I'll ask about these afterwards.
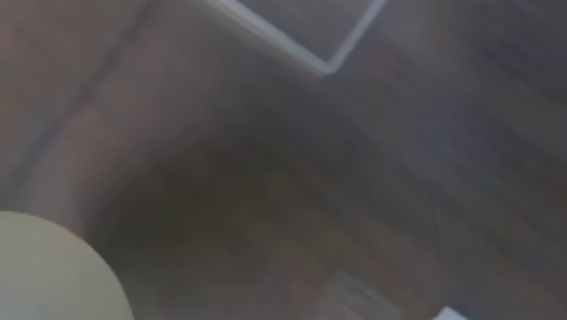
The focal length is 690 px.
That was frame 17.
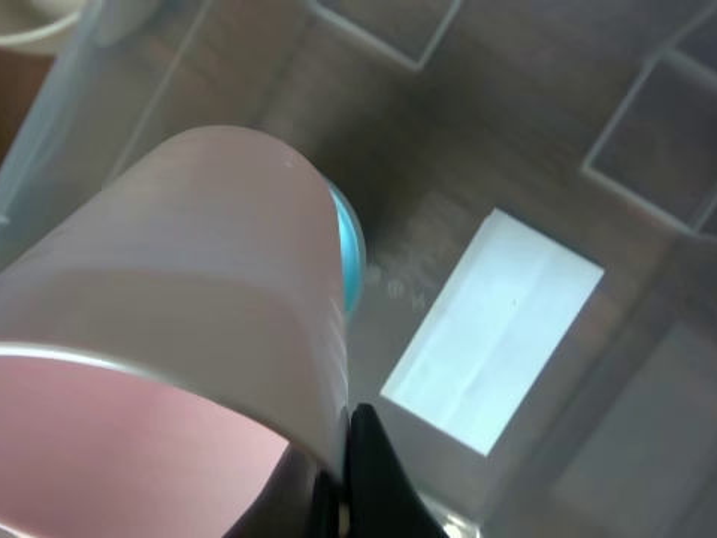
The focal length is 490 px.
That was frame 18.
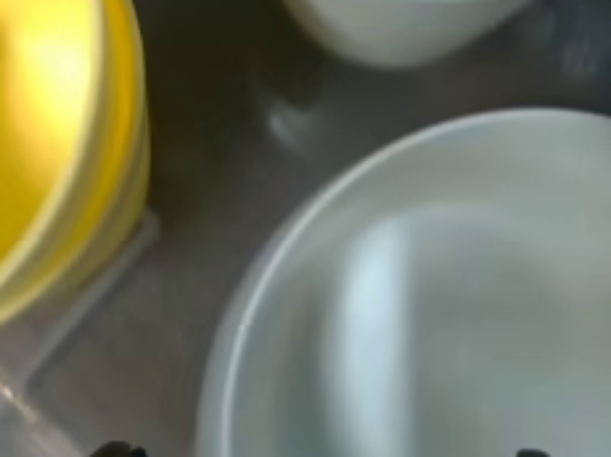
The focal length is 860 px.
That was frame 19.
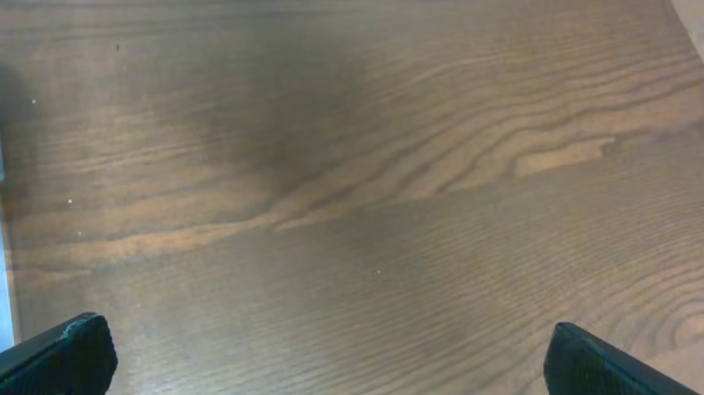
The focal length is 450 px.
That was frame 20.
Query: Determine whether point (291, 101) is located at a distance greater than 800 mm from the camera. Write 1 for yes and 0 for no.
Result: 0
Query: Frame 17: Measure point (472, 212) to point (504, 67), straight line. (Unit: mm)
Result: 52 mm
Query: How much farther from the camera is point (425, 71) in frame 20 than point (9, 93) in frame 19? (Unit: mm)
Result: 249 mm
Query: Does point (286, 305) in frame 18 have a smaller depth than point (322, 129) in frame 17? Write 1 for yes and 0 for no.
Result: 1
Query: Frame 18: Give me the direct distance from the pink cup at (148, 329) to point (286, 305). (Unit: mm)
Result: 25 mm
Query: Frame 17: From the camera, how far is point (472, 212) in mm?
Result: 250 mm
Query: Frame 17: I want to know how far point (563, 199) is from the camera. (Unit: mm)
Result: 257 mm
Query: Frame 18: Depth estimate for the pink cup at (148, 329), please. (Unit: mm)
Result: 69 mm
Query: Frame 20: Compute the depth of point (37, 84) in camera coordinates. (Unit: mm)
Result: 343 mm
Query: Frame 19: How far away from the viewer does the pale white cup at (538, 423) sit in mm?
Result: 203 mm
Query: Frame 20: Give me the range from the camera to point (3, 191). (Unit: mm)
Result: 317 mm
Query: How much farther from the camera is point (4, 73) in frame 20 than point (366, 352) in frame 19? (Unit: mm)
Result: 139 mm
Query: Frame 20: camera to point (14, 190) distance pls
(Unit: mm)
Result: 319 mm
